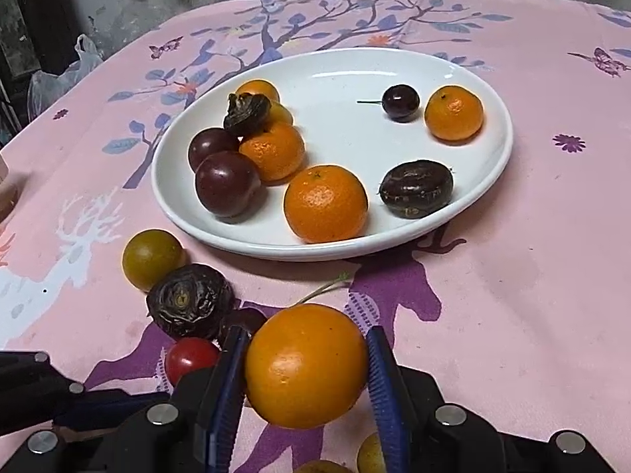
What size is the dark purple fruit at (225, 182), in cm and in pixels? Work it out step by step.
Physical size ≈ 4.0 cm
Edge pixels: (208, 210), (243, 155)
Apparent size = sqrt((243 - 208)^2 + (210 - 155)^2) = 65 px
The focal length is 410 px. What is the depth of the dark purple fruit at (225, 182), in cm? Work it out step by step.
Distance from the camera = focal length * physical size / apparent size = 410 * 4.0 / 65 = 25.2 cm
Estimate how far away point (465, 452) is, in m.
0.064
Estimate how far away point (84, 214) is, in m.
0.320
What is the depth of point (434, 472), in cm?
6.5
